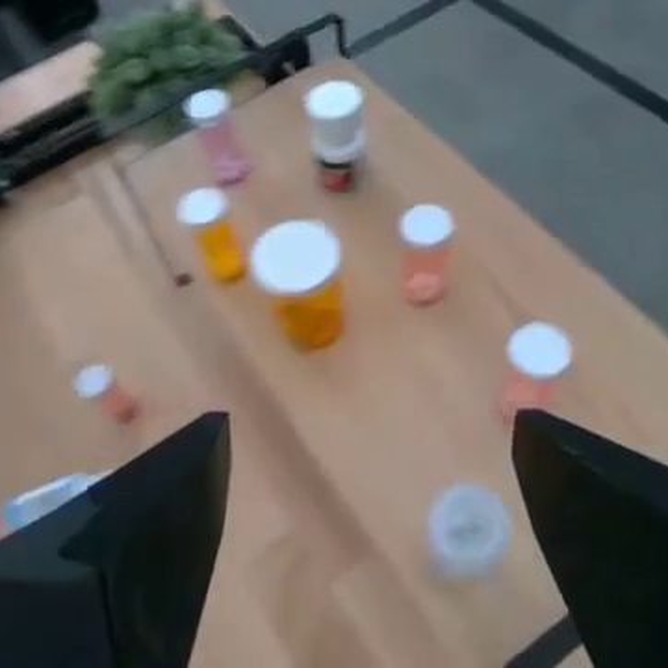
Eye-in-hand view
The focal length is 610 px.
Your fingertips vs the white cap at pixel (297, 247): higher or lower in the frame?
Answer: Lower
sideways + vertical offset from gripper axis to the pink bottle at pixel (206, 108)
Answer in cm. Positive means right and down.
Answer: -8.1, -5.5
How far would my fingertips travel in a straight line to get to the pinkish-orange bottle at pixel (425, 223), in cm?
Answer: 21.9
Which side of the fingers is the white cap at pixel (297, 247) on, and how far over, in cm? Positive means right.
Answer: -2.2
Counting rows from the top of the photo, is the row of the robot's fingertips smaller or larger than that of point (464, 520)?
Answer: Smaller
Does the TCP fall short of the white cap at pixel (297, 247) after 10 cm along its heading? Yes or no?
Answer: Yes
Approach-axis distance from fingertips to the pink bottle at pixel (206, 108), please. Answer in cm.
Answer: 30.4
